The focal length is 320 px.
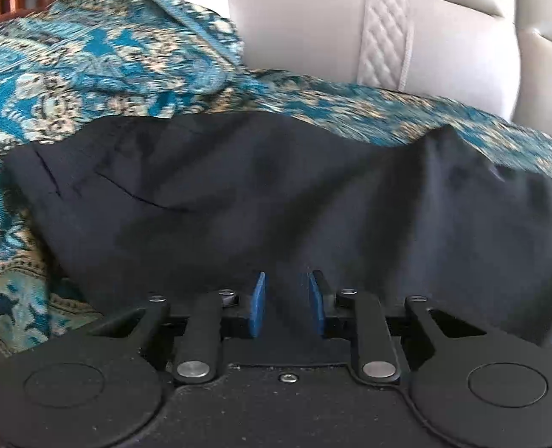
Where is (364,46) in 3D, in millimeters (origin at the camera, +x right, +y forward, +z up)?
(162, 501, 323)

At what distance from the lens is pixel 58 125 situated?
0.228m

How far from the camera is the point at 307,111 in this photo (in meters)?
0.407

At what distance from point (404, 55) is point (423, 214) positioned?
43.1 centimetres

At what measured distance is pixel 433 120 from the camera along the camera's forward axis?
0.422 meters

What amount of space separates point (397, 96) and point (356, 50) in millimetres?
114

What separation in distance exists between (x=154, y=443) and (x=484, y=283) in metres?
0.214

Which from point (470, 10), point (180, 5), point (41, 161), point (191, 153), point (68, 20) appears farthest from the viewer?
point (470, 10)

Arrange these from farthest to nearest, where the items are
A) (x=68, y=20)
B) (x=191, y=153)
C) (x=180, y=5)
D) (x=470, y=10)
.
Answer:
1. (x=470, y=10)
2. (x=180, y=5)
3. (x=68, y=20)
4. (x=191, y=153)

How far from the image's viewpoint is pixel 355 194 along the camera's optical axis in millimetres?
226

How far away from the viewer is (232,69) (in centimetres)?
48.7

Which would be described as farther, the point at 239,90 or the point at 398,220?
the point at 239,90

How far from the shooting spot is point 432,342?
0.068 meters

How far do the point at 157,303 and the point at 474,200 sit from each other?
0.256 meters

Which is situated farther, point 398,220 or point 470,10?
point 470,10

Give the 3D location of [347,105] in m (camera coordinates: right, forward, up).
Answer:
(0.108, 0.444, 0.177)

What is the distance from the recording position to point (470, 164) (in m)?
0.263

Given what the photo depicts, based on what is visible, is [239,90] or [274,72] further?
[274,72]

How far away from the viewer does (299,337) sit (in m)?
0.158

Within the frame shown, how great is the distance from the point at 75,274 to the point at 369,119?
1.264 ft

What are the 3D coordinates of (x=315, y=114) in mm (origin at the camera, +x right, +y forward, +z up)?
(51, 399, 144)

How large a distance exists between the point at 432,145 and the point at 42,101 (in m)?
0.378

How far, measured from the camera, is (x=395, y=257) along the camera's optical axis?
19.3 centimetres
